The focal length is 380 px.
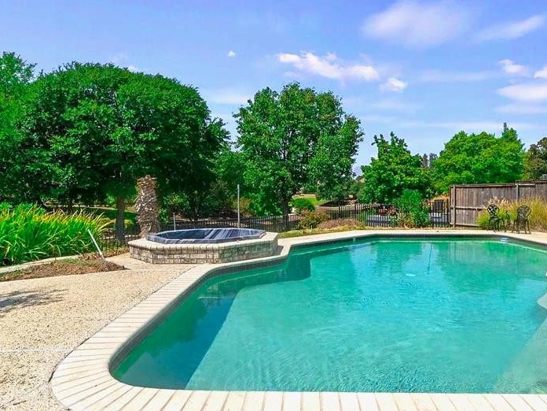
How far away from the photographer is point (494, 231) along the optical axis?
13083 mm

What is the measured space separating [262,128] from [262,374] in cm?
1582

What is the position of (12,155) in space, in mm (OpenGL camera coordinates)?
(-9021, 1732, -14493)

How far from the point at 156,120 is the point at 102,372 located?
13352 millimetres

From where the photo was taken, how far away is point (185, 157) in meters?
17.0

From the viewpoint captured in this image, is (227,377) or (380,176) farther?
(380,176)

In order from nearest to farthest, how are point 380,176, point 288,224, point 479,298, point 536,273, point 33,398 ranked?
1. point 33,398
2. point 479,298
3. point 536,273
4. point 288,224
5. point 380,176

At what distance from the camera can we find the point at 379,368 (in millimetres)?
3850

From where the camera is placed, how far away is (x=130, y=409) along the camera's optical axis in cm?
268

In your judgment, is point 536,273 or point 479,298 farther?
point 536,273

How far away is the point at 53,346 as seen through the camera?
13.1 feet

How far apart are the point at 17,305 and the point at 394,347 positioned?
5.09m

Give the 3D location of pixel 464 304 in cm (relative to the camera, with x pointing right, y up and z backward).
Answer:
(312, -161, -587)

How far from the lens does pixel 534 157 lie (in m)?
42.4

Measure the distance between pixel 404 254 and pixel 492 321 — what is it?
570 centimetres

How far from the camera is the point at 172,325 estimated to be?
5.25 metres

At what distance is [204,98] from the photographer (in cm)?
1996

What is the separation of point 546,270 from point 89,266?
32.4 feet

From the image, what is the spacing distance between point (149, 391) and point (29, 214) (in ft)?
29.4

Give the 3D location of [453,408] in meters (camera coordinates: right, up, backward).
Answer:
(1.22, -1.37, -2.43)

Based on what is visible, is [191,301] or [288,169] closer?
[191,301]

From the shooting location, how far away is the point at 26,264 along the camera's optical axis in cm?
874

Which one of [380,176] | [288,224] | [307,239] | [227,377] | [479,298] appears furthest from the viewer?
[380,176]
